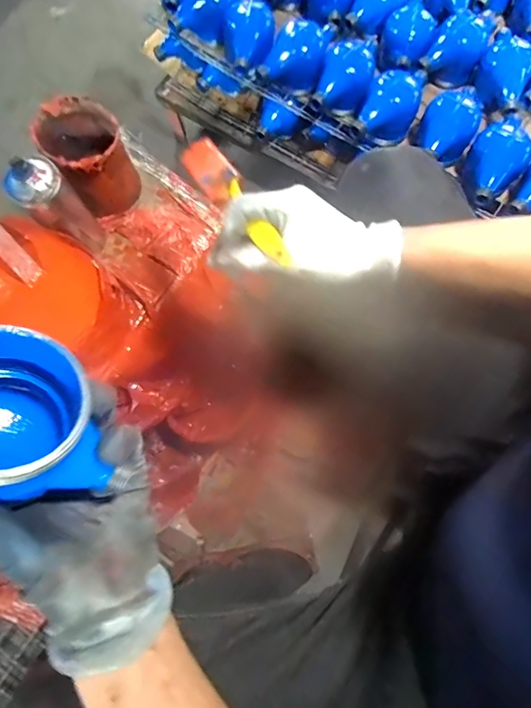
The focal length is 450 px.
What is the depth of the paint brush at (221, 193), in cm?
40.8
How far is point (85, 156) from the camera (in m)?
0.595
